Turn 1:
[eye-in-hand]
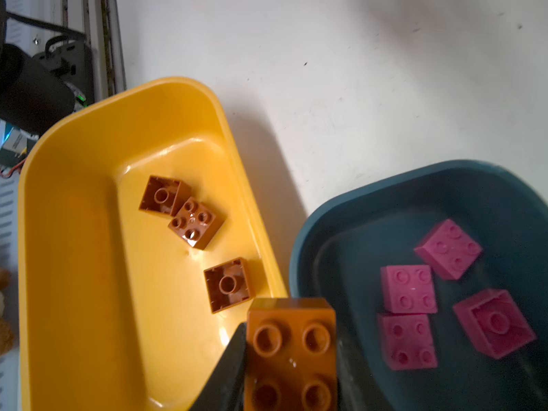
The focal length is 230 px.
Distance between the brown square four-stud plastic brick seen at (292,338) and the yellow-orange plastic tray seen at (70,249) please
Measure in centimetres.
21.1 cm or so.
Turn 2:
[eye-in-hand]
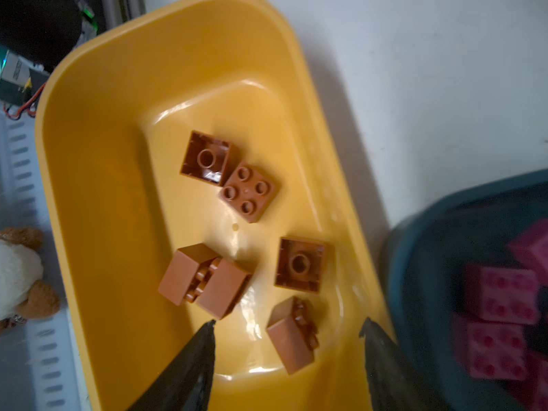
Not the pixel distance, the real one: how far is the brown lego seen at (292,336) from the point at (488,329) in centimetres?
I'd say 12.5 cm.
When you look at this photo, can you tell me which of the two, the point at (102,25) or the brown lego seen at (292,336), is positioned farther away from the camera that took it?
The point at (102,25), by depth.
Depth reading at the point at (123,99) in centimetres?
The point at (123,99) sits about 18.1 cm away.
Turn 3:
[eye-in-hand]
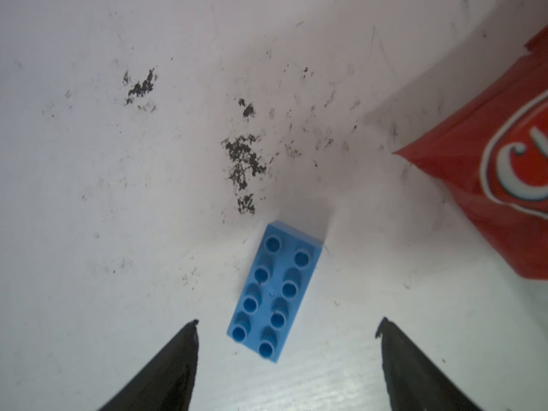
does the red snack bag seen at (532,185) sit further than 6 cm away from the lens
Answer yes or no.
yes
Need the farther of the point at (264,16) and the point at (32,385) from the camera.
That would be the point at (32,385).
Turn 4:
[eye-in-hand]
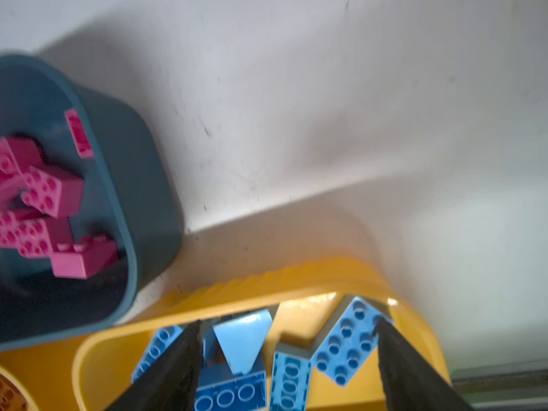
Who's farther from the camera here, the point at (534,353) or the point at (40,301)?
The point at (40,301) is deeper.
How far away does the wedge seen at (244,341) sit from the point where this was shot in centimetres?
The wedge seen at (244,341) sits about 17.1 cm away.
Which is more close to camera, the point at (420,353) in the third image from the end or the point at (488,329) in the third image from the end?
Should be the point at (488,329) in the third image from the end.
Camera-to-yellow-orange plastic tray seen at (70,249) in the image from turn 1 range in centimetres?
20.1 cm or so.
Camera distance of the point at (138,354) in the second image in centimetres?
Somewhere near 16.0 cm.
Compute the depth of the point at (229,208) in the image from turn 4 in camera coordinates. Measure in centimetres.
Depth: 18.9 cm.
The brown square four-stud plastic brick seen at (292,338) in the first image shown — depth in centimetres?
About 7.7 cm.
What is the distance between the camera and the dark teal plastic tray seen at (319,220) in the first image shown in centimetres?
Its depth is about 14.8 cm.
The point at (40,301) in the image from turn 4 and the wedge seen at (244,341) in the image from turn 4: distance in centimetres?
It comes to 22.7 cm.
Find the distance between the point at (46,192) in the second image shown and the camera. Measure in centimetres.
14.6 cm or so.
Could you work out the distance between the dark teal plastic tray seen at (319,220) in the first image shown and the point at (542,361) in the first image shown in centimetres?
That's roughly 18.4 cm.
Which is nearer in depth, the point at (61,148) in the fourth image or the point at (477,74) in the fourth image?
The point at (477,74) in the fourth image is the nearer one.
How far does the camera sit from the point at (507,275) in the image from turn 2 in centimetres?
Its depth is about 13.8 cm.
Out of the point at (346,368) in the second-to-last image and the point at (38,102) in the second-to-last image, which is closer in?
The nearer one is the point at (346,368) in the second-to-last image.
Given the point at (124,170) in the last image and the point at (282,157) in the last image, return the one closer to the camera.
It looks like the point at (124,170) in the last image is nearer.
